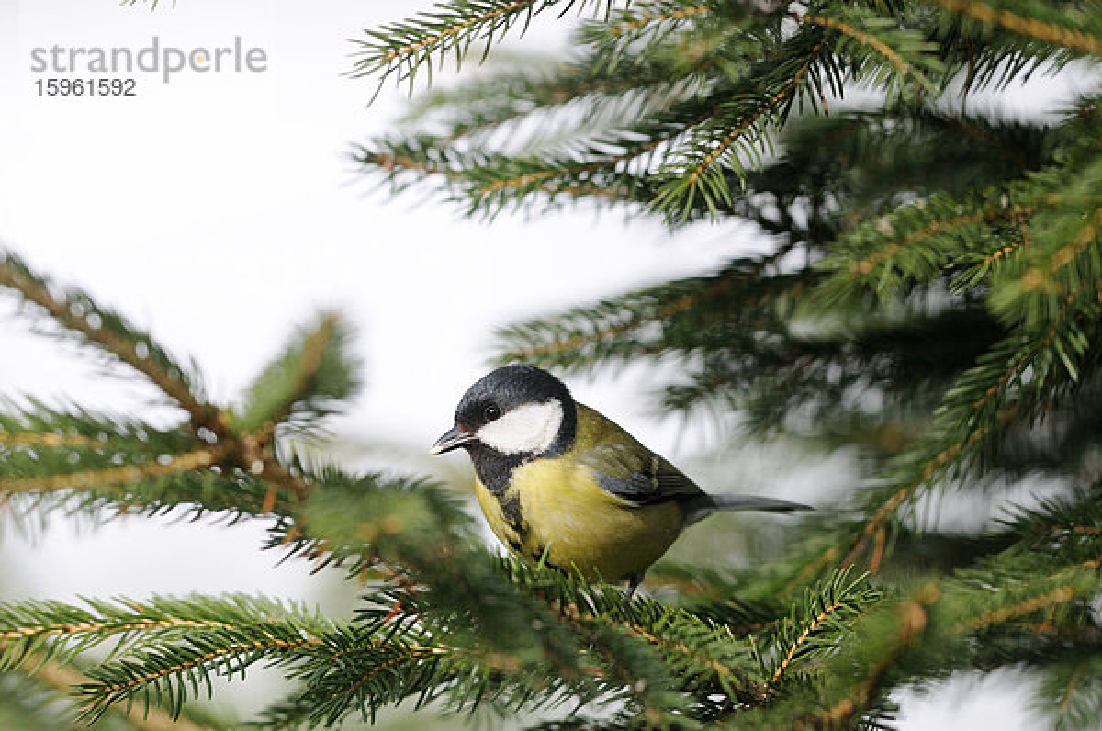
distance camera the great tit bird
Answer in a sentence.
Measured from the camera, the great tit bird is 0.507 m away.
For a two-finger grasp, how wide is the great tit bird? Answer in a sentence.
The real-world width of the great tit bird is close to 0.050 m.
